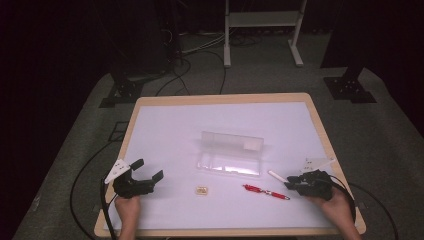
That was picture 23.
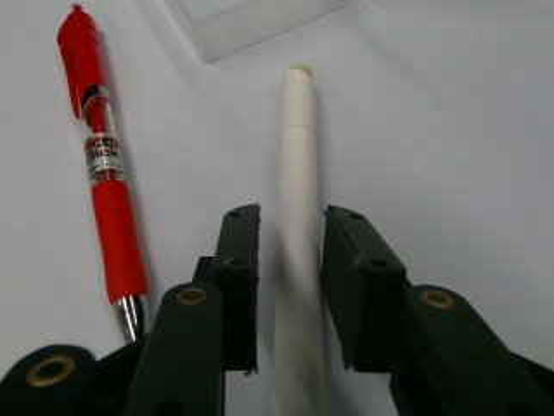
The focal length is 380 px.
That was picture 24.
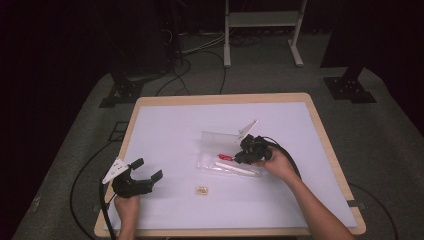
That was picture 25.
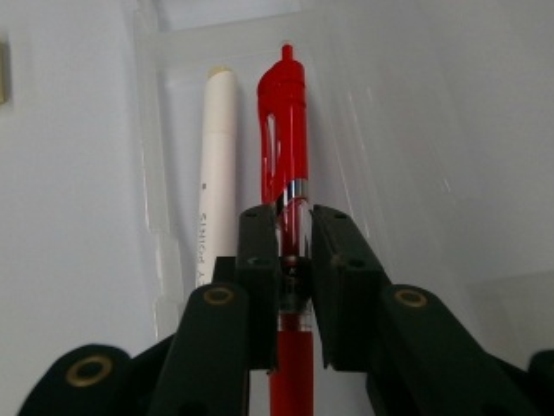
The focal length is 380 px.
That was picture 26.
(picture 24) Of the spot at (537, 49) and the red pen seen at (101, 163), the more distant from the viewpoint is the spot at (537, 49).
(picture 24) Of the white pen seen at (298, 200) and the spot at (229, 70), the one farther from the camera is the spot at (229, 70).
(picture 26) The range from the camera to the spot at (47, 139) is 147 mm.
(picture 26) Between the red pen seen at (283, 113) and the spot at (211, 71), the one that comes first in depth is the red pen seen at (283, 113).
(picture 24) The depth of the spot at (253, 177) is 130 mm.
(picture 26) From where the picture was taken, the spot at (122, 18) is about 163 mm away.
